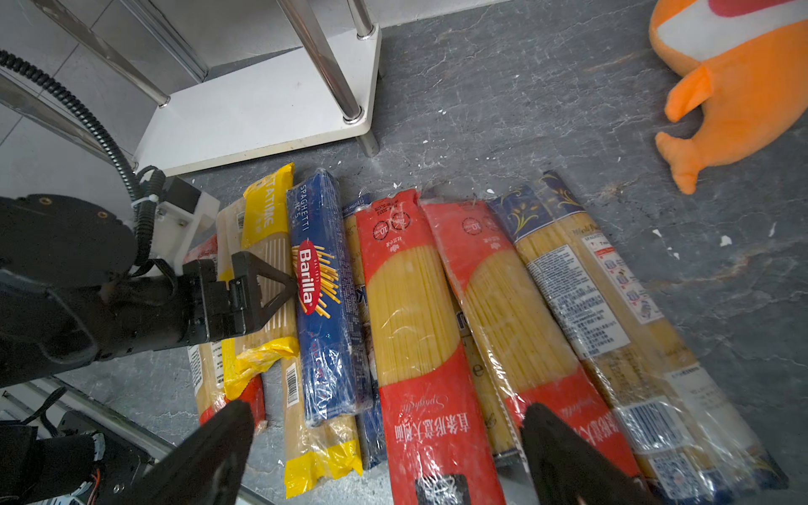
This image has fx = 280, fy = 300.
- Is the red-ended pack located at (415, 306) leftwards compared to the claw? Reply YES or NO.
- NO
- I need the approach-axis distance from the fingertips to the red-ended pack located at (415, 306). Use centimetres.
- 15.0 centimeters
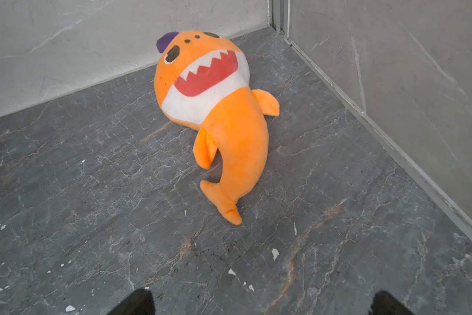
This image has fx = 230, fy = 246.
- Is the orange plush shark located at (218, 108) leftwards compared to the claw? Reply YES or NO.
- YES
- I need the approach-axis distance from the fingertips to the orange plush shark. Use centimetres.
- 19.4 centimeters
